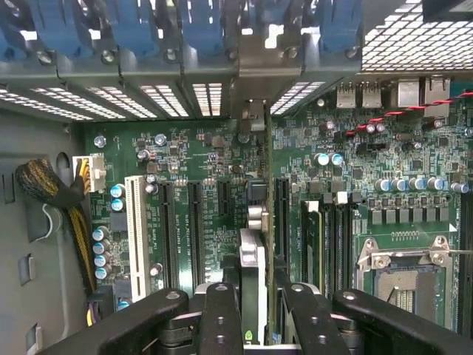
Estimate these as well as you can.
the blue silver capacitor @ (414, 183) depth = 212mm
